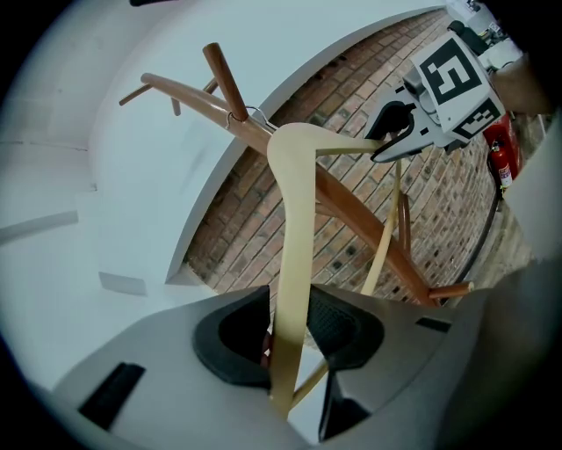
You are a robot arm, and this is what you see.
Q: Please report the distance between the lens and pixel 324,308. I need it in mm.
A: 70 millimetres
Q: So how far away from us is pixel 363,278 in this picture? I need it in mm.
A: 472 millimetres
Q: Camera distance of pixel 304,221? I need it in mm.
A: 98 millimetres
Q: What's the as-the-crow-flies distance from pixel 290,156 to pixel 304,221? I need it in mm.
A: 60 millimetres
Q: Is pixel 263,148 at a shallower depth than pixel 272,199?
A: yes
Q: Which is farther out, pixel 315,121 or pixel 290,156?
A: pixel 315,121
